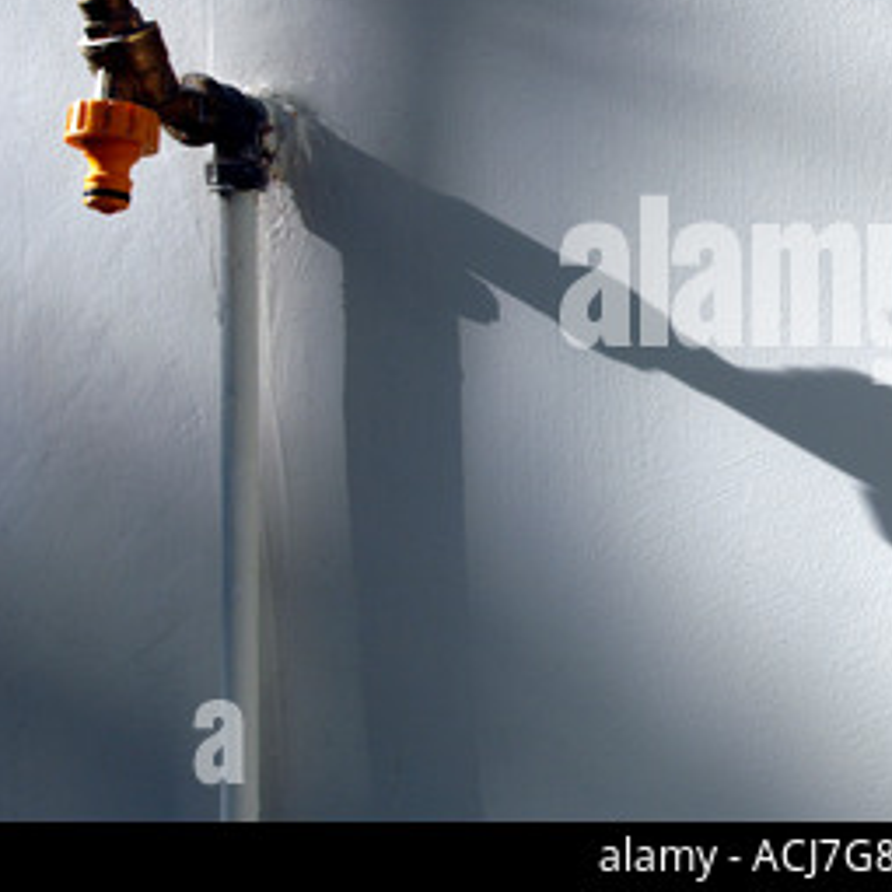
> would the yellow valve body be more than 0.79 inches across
yes
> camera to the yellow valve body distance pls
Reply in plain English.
The camera sees the yellow valve body at a depth of 33.1 inches.
